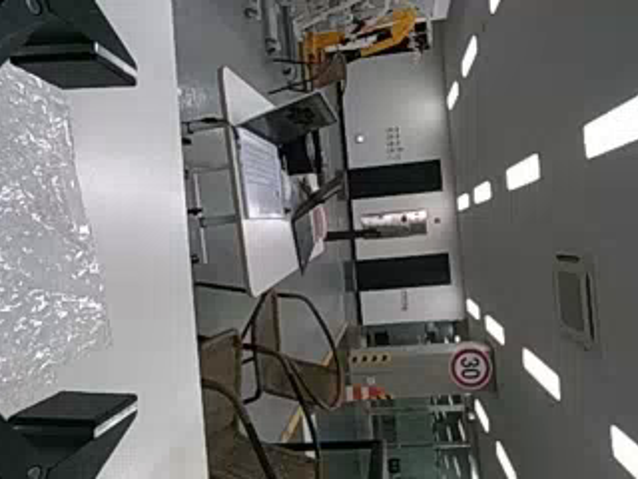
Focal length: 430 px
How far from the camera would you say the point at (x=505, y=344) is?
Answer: 6.12 metres
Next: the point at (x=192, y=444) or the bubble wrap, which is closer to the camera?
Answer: the bubble wrap
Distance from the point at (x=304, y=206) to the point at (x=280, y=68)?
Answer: 3.57 metres
